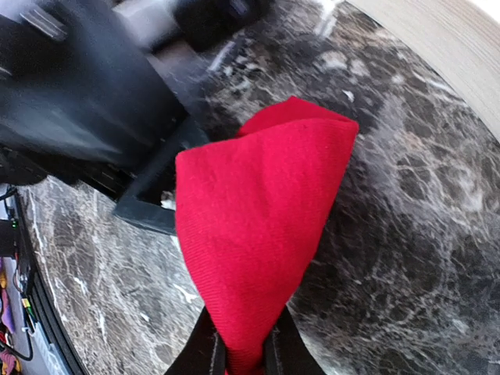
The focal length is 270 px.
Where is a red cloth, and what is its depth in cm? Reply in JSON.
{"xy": [258, 191], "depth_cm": 6.7}
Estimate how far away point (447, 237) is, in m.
0.085
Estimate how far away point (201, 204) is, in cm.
6.8
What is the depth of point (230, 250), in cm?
6.3
